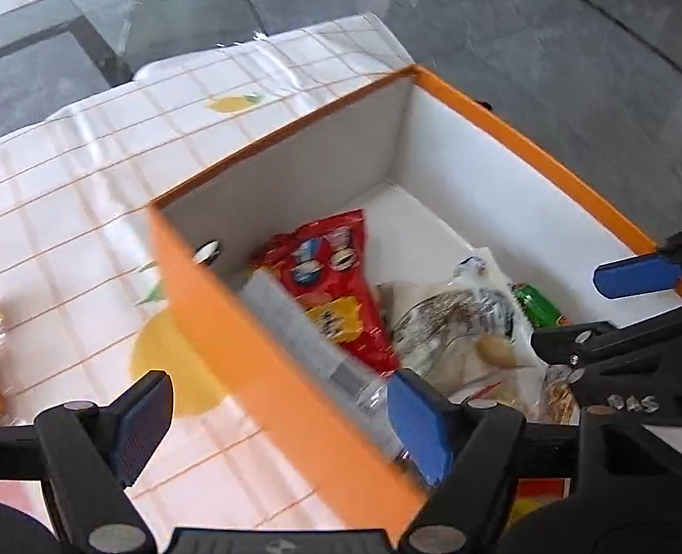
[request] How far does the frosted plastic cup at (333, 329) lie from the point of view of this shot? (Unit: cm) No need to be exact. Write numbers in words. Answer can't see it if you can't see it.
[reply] can't see it
[request] Give the pixel coordinates of the white checked cloth. Answer can't see it if you can't see it.
[reply] (58, 231)
[request] Depth check: which is nearer the camera, pixel (117, 457) or pixel (73, 301)?
[reply] Pixel (117, 457).
